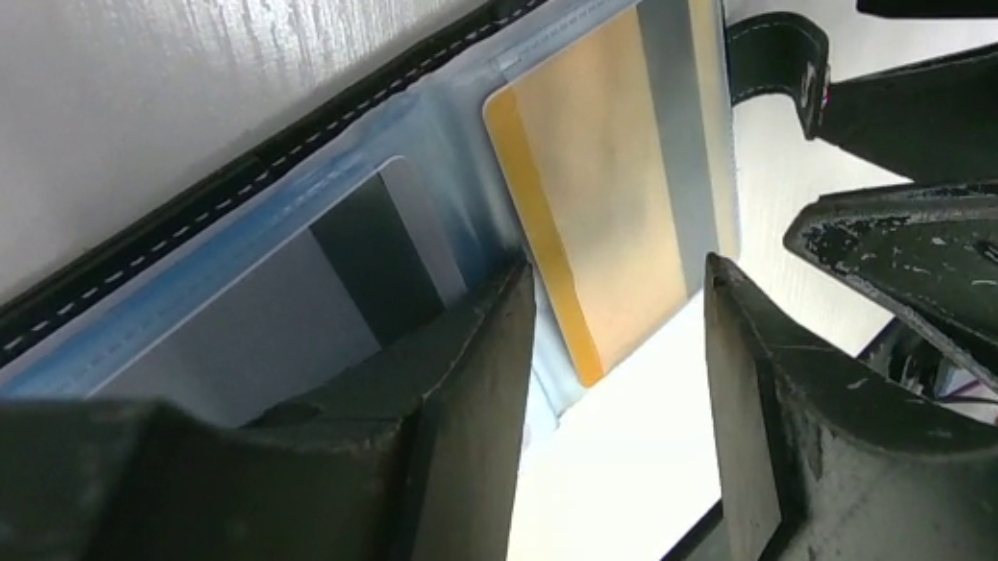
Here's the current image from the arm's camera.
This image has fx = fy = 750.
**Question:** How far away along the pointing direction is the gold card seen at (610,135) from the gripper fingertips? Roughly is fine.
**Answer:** 2 centimetres

